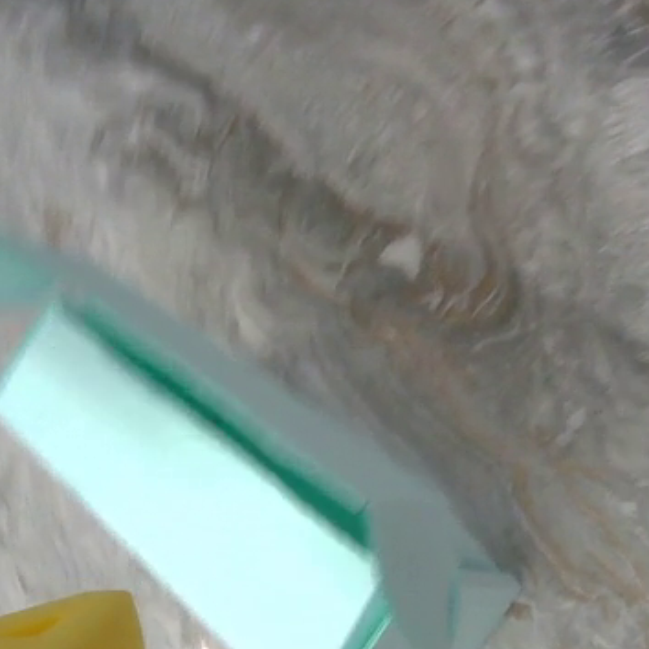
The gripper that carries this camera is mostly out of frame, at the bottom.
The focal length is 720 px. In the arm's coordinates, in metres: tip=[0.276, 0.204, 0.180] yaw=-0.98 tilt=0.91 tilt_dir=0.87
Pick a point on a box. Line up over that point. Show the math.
Box: at (213, 521)
Spot straight below the gripper: (583, 644)
Offset right in the image ≈ -0.075 m
Offset up in the image ≈ 0.028 m
Image right, in the arm's axes = (cos(yaw), sin(yaw)) = (cos(-0.98), sin(-0.98)) = (0.557, -0.830)
Image up, in the arm's axes = (-sin(yaw), cos(yaw)) = (0.830, 0.557)
Move = offset right · image right + offset up · image up = -0.075 · (0.557, -0.830) + 0.028 · (0.830, 0.557) = (-0.019, 0.078) m
Goal = tip + move = (0.276, 0.204) + (-0.019, 0.078) = (0.257, 0.282) m
Length of the move = √((-0.019)² + 0.078²) = 0.080 m
Lined up before the move (within 0.02 m)? 0.080 ≥ 0.02, so no
